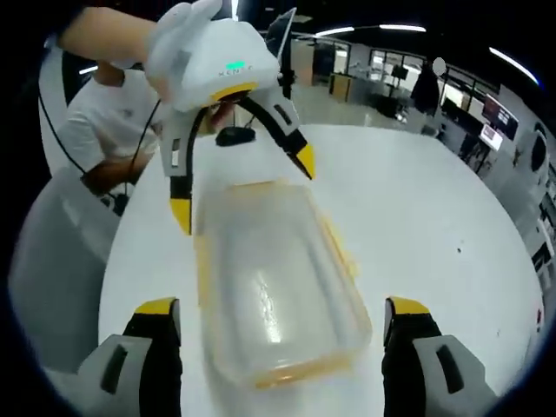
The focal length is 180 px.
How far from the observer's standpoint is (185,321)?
6.14 inches

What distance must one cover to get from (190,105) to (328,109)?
3.54m

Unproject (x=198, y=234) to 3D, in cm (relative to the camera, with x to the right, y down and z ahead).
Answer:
(-11.3, 2.9, 23.6)

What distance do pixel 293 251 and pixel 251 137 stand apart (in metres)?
0.32

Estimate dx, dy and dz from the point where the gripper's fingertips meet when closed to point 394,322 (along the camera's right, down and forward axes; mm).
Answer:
(45, -1, -61)

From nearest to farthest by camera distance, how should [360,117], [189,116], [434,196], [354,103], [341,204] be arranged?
[189,116], [341,204], [434,196], [360,117], [354,103]

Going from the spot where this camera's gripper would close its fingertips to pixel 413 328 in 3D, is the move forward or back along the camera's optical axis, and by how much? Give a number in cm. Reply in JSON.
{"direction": "back", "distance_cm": 7.1}

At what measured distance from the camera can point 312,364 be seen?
13.2 cm

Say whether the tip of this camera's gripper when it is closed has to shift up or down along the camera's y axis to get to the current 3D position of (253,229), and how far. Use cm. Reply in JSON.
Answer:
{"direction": "up", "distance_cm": 3.4}

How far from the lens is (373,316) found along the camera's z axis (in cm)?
16.3

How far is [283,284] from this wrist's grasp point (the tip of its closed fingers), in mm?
71

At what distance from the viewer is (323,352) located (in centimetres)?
14.1

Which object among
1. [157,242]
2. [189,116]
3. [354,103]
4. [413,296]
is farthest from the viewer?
[354,103]

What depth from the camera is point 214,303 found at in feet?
0.57

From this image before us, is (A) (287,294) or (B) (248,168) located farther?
(B) (248,168)

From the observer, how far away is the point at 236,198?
11.25 inches

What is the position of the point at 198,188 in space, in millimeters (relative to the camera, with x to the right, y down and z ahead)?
(-146, -46, 304)

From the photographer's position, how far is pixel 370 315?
0.16 m

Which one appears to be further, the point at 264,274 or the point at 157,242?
the point at 157,242

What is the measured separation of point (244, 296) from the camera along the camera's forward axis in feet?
0.60

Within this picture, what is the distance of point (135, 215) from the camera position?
0.843 feet

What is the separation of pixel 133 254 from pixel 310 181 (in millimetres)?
319

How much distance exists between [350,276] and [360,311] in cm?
4.5

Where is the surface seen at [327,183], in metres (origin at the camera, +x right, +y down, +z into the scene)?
(0.082, -0.053, 0.316)

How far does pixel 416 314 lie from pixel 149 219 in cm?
34.8

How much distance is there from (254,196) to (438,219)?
13.93 inches

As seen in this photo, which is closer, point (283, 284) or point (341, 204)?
point (283, 284)
